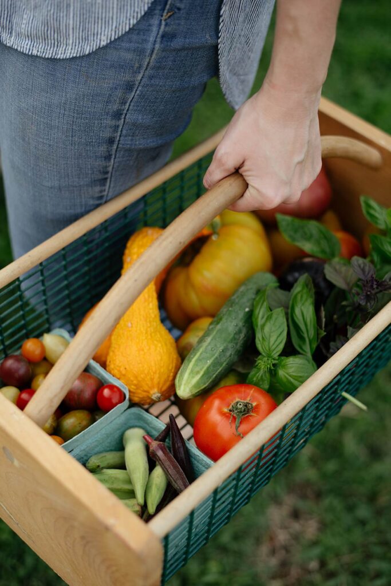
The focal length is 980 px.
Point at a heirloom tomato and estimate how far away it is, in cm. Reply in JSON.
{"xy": [217, 268], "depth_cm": 109.7}
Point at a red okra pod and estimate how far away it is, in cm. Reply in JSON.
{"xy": [180, 449], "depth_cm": 92.7}
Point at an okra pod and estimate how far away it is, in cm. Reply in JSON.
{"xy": [137, 461], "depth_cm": 92.6}
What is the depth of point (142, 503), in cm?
90.5
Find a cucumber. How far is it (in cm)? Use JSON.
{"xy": [222, 339], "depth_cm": 99.5}
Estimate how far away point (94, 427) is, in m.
0.94
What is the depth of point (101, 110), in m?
0.94
